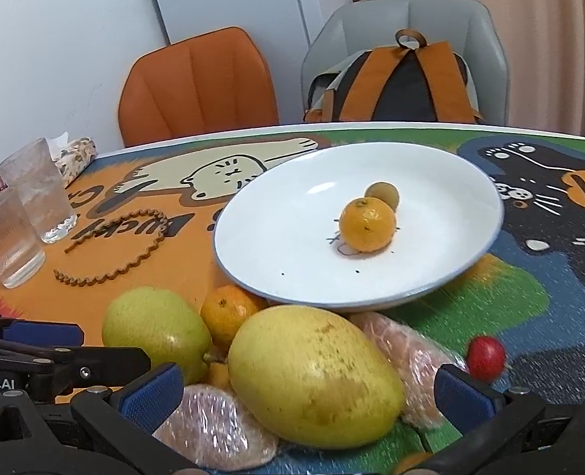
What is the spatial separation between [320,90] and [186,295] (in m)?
0.664

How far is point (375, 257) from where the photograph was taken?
274 millimetres

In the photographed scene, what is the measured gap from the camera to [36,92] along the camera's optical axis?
81.7 cm

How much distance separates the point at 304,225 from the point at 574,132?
1.473 m

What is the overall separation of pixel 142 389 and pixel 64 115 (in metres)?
1.071

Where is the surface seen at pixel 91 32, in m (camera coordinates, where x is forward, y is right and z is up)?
(0.938, -0.594, 0.619)

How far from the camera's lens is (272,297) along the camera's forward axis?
212mm

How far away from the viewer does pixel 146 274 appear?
13.20 inches

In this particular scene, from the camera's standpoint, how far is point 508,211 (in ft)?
0.958

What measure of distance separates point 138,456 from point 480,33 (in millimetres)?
851

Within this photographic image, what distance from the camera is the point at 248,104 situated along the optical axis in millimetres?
1084

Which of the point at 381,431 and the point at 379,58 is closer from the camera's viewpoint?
the point at 381,431

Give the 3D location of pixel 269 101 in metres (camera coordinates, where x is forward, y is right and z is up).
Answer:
(1.058, -0.067, 0.382)

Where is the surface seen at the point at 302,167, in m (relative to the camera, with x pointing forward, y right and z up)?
(0.353, 0.009, 0.064)

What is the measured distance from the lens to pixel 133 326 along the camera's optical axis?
196 mm

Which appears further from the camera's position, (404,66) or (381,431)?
(404,66)

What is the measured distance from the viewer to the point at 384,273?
0.257m

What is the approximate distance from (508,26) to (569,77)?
30.1 cm

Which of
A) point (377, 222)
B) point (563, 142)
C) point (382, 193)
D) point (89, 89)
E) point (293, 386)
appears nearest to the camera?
point (293, 386)

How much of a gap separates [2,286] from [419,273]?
18.92 inches

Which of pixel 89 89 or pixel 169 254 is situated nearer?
pixel 169 254

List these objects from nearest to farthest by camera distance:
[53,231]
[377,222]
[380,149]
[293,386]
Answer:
1. [293,386]
2. [377,222]
3. [380,149]
4. [53,231]

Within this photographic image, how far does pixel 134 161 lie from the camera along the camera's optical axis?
2.080 ft
